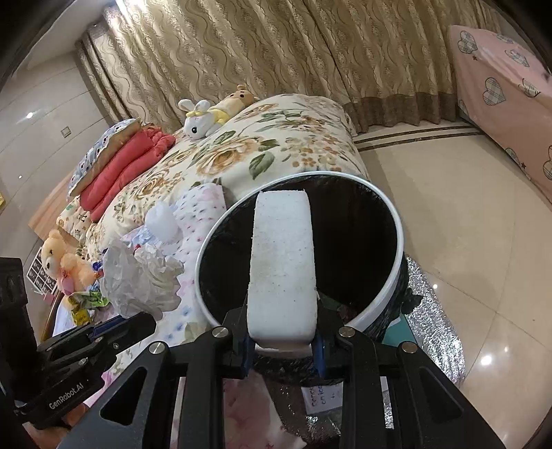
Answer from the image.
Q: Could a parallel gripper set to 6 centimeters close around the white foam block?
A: yep
